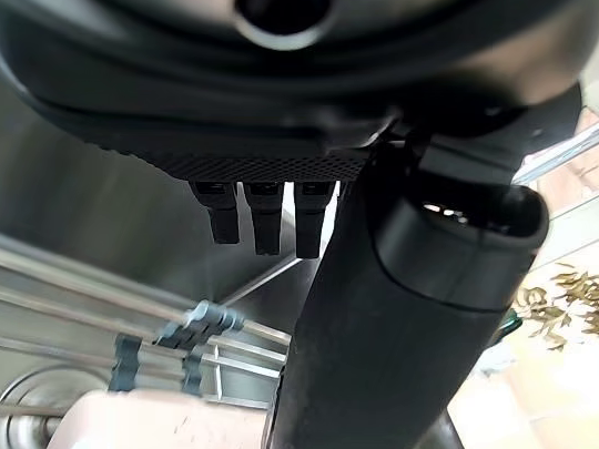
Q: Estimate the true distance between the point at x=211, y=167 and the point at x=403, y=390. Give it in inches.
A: Close to 2.8in.
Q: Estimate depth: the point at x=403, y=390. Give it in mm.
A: 70mm or so.
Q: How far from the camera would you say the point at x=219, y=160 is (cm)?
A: The camera is 8.7cm from the point at x=219, y=160.
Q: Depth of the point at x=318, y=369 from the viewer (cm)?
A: Estimated at 7.4cm.
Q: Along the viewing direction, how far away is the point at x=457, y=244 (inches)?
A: That's 2.2in.
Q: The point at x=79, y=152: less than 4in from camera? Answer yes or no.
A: no
